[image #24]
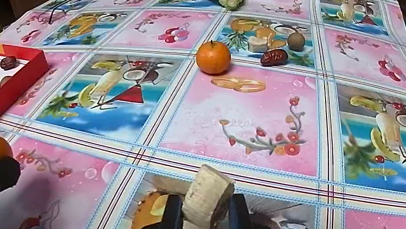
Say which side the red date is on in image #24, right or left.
right

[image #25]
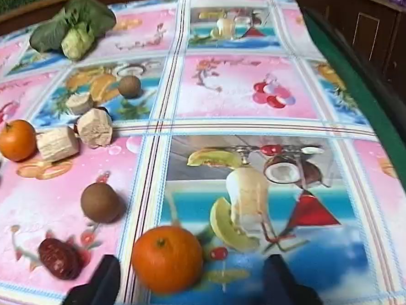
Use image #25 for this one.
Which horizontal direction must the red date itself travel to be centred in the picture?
right

